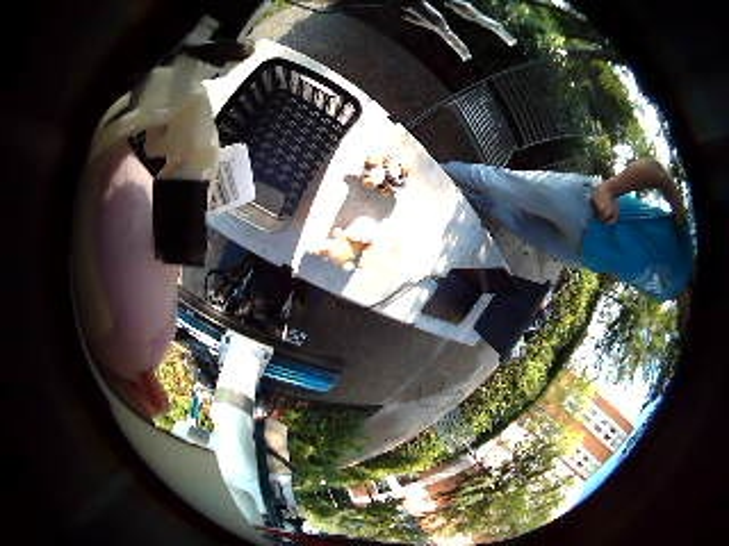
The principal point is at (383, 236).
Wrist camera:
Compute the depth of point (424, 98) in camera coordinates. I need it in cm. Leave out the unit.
93.1
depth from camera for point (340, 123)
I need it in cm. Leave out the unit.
41.1
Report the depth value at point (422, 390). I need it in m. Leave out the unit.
1.952
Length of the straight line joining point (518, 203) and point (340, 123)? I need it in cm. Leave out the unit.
70.1
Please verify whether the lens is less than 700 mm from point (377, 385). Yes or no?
no
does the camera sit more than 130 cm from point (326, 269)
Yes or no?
no
